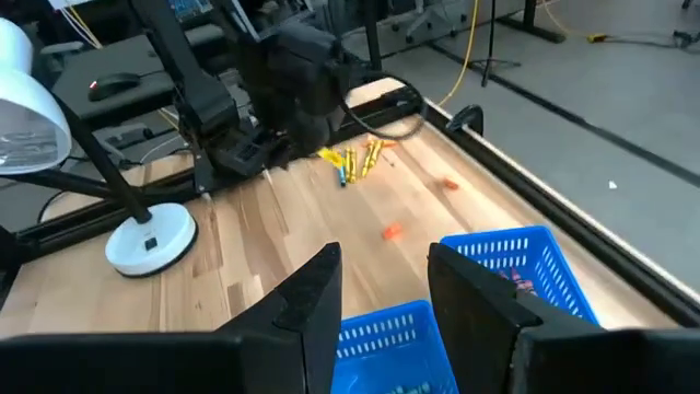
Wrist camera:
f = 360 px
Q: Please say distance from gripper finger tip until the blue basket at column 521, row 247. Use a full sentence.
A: The distance from the fingertips to the blue basket at column 521, row 247 is 32.2 cm.
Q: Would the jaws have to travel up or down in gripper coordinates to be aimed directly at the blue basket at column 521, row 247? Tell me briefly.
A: You'd move down.
